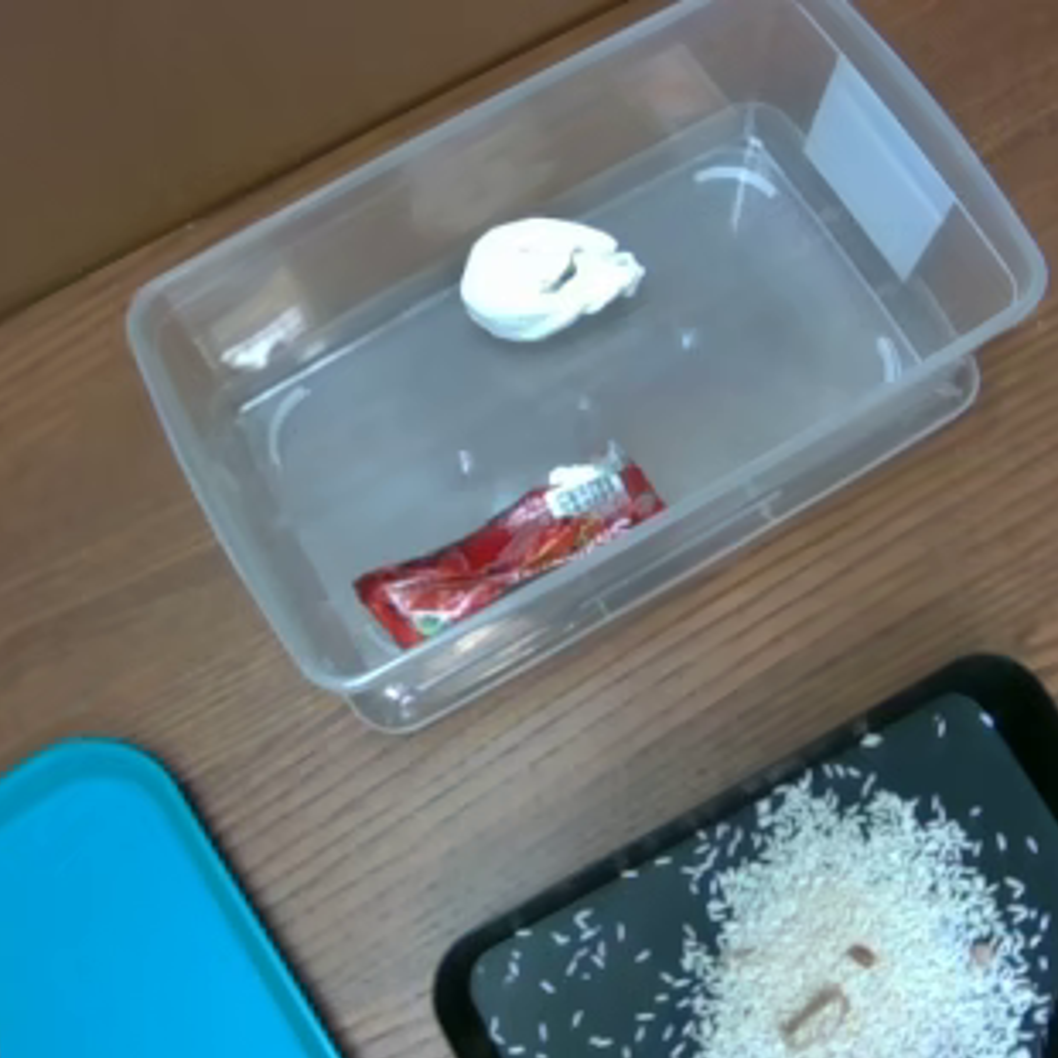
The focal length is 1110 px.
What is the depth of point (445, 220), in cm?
50.0
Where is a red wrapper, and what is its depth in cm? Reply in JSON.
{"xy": [598, 496], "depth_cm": 49.2}
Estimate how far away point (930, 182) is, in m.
0.449
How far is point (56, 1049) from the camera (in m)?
0.465
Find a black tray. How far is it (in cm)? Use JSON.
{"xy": [977, 745], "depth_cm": 47.0}
